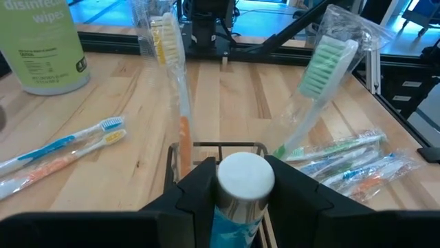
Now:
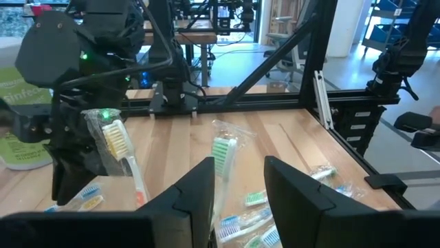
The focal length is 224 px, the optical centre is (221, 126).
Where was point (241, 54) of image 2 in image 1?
[267, 13]
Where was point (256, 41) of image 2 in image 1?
[283, 1]
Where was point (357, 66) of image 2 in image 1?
[391, 41]
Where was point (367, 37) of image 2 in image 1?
[410, 9]
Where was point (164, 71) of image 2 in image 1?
[198, 4]
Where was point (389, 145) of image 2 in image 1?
hidden
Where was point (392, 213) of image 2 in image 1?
on the gripper
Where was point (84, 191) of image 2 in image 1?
[106, 123]
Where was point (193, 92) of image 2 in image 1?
[226, 35]
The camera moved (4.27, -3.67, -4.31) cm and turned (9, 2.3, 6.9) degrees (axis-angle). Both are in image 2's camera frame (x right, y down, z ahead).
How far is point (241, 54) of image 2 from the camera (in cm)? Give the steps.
Match in image 1: (267, 13)
Lens distortion: small
Without the rotation = (267, 13) rotated by (-9, -2.3, -6.9) degrees = (244, 51)
Disparity in x = 244 − 241 = 3 px, too small to triangulate
Depth by eye ≈ 395.6 cm
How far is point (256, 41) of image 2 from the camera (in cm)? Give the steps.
Match in image 1: (283, 1)
Lens distortion: small
Without the rotation = (283, 1) rotated by (-9, -2.3, -6.9) degrees = (257, 39)
Disparity in y = 39 − 41 = -2 px, too small to triangulate
Depth by eye ≈ 429.3 cm
